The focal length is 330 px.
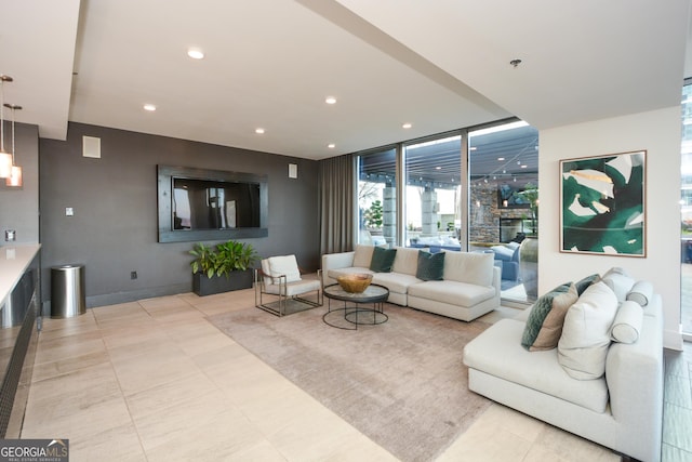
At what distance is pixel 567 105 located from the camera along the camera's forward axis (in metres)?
3.21

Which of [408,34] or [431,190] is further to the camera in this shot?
[431,190]

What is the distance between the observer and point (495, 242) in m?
5.18

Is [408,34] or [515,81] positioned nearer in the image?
[408,34]

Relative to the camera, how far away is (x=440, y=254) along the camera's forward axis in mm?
4879

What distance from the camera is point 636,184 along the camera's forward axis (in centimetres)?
345

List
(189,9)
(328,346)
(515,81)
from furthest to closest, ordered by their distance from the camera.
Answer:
(328,346) → (515,81) → (189,9)

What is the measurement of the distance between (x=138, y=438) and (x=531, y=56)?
3583 mm

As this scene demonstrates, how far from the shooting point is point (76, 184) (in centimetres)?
478

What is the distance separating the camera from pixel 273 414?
2242mm

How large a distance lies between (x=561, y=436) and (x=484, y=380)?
0.51 metres

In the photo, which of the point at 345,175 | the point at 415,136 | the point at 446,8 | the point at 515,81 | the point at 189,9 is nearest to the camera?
the point at 446,8

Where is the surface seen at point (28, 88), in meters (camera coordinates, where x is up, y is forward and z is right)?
(1.24, 2.85, -2.75)

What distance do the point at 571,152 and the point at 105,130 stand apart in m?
6.39

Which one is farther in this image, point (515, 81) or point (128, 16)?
point (515, 81)

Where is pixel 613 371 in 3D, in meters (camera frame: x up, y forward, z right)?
(-0.79, 1.86, 1.51)

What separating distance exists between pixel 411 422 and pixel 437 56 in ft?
8.14

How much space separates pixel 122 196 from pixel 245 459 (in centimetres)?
478

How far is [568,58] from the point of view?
232 centimetres

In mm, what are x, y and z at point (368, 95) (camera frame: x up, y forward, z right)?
(1520, 3695, 249)

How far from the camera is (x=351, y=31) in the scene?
8.00 ft

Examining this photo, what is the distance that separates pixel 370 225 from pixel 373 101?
3.41m

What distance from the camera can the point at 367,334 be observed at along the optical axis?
12.1 feet
